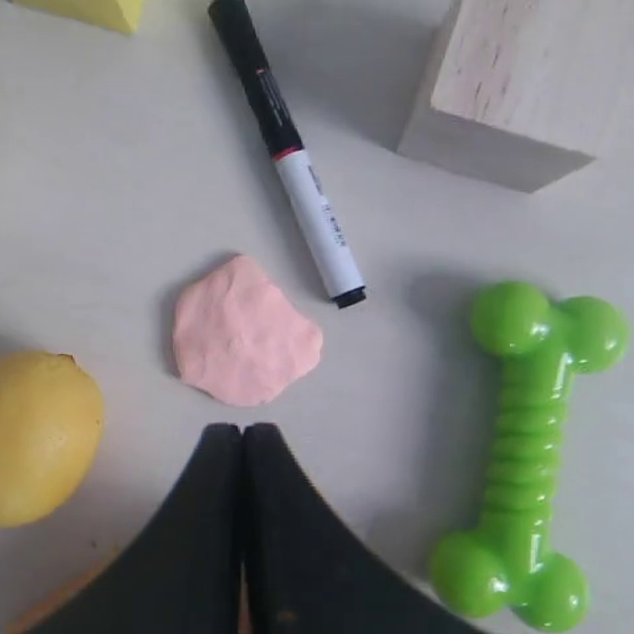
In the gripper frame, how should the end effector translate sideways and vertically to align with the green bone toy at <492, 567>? Right by 9.6 cm / down by 11.1 cm
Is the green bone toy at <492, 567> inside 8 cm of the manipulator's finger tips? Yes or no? No
